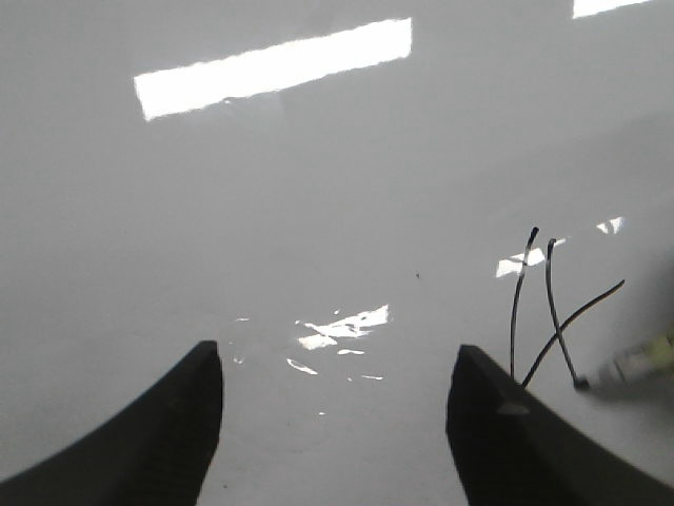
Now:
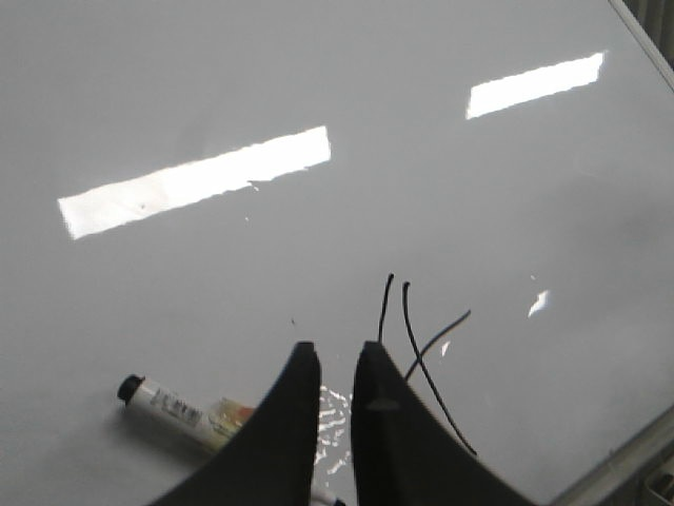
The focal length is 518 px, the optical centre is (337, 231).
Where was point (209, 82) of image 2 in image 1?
out of view
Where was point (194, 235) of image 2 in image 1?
[313, 165]
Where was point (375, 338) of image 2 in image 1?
[509, 305]
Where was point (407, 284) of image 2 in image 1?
[552, 242]
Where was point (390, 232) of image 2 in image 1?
[540, 179]
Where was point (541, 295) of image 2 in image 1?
out of view
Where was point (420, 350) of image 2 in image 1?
[561, 323]
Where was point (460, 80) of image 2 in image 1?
out of view
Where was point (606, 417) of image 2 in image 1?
out of view
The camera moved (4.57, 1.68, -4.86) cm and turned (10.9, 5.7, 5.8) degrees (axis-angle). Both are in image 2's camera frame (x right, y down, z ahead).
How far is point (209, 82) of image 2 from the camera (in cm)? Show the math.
Match in image 1: out of view, so can't triangulate
Depth ≈ 34.1 cm
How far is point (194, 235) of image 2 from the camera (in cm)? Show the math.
Match in image 1: (313, 165)
Lens distortion: small
Corrected for the turn = (313, 165) rotated by (-10.9, -5.7, -5.8) degrees = (260, 269)
Parallax in x = 260 − 194 = 66 px
Pixels from centre = 260 − 337 = -77 px
Depth = (focal length × move right − pixels from centre × move ahead) / parallax = (518 × 4.57 − (-77) × (-4.86)) / 66 = (2367.26 − 374.22) / 66 = 1993.04 / 66 = 30.2 cm
